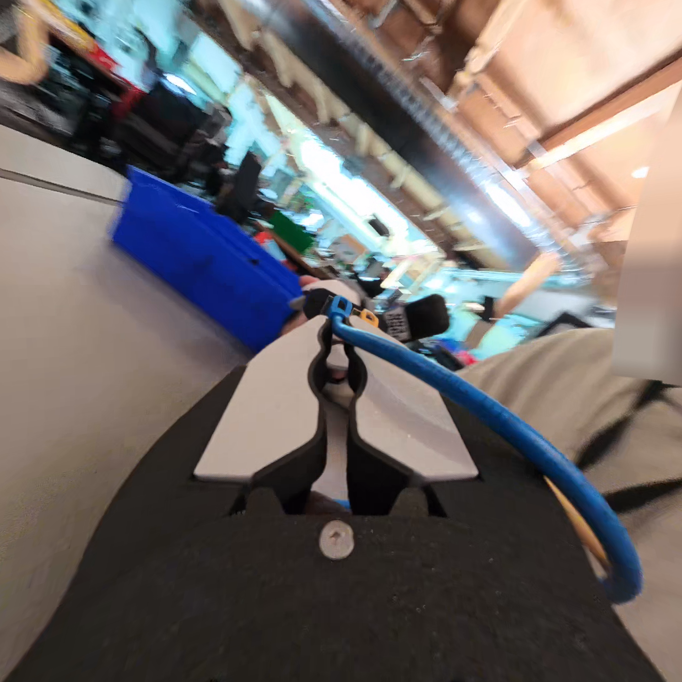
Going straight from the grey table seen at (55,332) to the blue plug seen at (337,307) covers 9.1 inches.
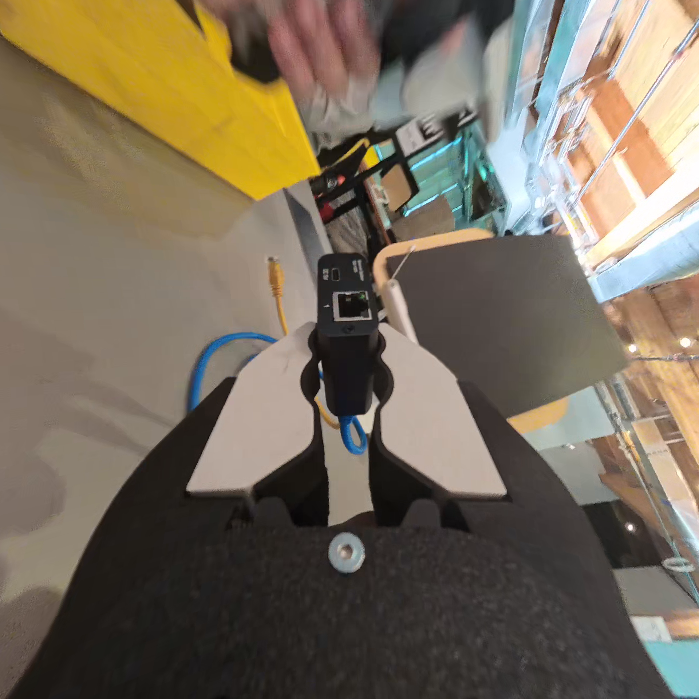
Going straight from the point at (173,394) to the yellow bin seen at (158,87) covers 9.9 inches.
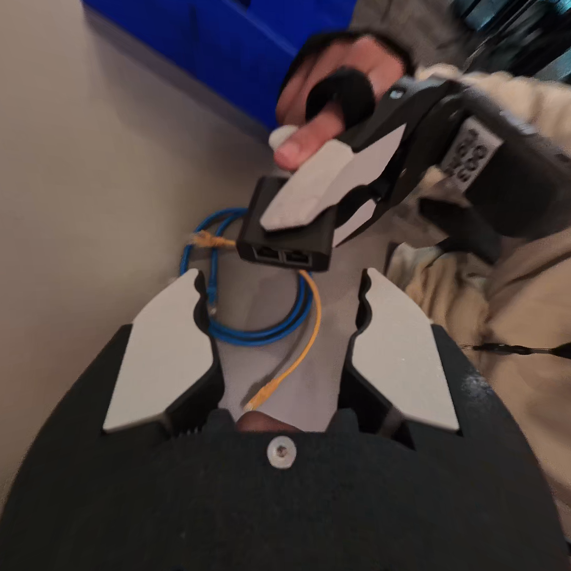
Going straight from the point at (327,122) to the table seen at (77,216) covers 9.3 inches.
